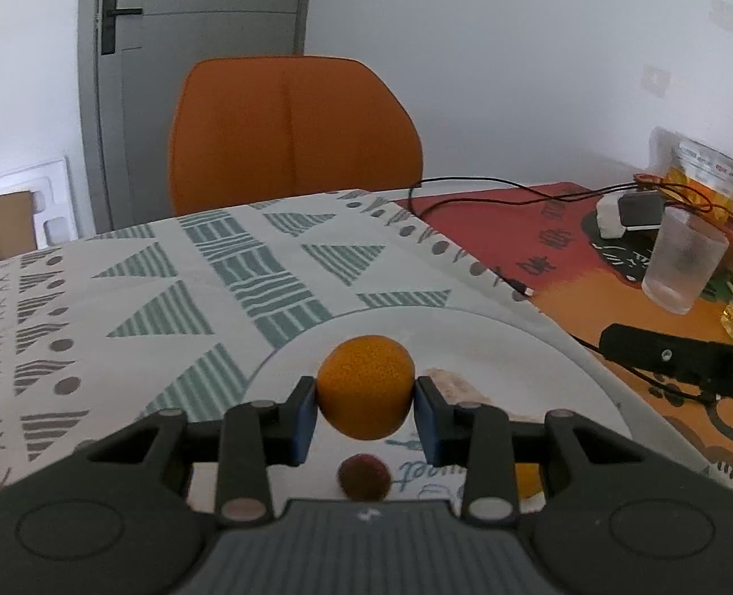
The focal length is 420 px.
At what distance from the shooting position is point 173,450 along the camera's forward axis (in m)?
0.077

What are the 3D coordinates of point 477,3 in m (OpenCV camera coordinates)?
(0.269, -0.712, 0.817)

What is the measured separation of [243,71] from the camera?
62.9 cm

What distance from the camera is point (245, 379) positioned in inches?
9.82

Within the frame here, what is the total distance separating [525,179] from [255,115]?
60.2 centimetres

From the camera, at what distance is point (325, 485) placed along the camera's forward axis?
0.613ft

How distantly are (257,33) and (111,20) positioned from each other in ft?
1.897

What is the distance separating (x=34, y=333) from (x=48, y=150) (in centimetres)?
137.6

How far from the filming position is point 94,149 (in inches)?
48.77

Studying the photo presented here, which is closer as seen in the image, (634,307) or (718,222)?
(634,307)

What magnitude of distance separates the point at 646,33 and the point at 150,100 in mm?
1523

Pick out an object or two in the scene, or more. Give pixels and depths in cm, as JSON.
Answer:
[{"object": "white plate", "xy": [514, 339], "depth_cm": 26.0}, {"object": "cloth", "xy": [89, 305], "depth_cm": 28.2}, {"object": "red fruit", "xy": [364, 476], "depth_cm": 18.0}]

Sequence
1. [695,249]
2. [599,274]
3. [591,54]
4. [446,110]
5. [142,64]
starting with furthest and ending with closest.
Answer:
[142,64]
[446,110]
[591,54]
[599,274]
[695,249]

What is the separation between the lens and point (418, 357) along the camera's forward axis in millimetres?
259

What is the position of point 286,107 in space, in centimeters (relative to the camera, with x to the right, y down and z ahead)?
(-14.4, -34.1, 69.6)

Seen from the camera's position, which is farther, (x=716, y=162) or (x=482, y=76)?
(x=482, y=76)

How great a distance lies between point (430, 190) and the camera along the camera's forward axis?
0.601 m

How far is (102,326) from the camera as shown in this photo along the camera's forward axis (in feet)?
0.874
